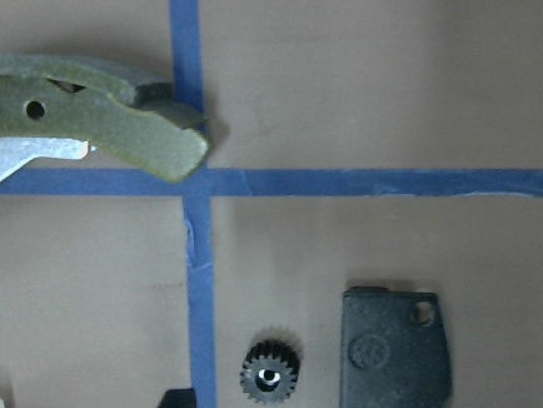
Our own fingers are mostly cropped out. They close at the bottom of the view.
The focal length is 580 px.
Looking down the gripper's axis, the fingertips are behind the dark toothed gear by 5.4 cm.
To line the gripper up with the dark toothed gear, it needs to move 3.3 cm left.
